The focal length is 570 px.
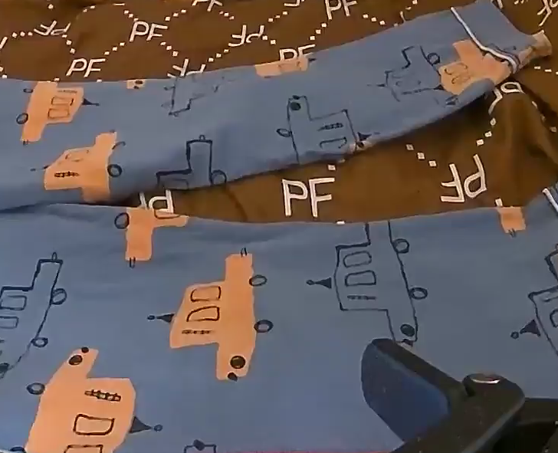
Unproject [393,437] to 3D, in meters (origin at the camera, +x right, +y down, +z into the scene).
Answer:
(0.045, 0.078, 0.203)

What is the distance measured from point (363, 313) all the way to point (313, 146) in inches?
4.85

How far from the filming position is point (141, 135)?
1.199 feet

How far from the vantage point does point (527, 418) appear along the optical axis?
0.081m

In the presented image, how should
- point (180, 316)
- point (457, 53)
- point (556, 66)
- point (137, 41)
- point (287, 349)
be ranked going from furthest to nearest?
point (137, 41)
point (457, 53)
point (556, 66)
point (180, 316)
point (287, 349)

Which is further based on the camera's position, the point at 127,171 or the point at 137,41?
the point at 137,41

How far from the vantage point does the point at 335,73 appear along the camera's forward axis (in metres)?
0.395

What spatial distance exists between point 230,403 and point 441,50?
0.967 feet

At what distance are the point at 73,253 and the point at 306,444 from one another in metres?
0.180

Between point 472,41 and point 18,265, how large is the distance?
0.340m

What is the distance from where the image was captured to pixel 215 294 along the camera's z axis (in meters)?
0.285

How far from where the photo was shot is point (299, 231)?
322 mm

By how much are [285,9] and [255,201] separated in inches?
11.05

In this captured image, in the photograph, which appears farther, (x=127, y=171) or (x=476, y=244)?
(x=127, y=171)

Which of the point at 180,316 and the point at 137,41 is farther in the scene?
the point at 137,41

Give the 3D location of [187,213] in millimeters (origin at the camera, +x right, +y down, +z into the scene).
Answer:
(-54, -8, 333)

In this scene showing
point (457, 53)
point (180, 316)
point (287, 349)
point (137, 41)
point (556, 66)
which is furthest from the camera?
point (137, 41)

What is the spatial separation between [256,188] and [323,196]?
0.039 meters

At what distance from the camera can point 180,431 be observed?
20.4cm

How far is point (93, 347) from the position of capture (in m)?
0.253

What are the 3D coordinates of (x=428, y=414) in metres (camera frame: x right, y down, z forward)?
(0.028, 0.034, 0.098)

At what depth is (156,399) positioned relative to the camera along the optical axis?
21.9cm

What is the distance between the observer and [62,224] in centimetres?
32.0
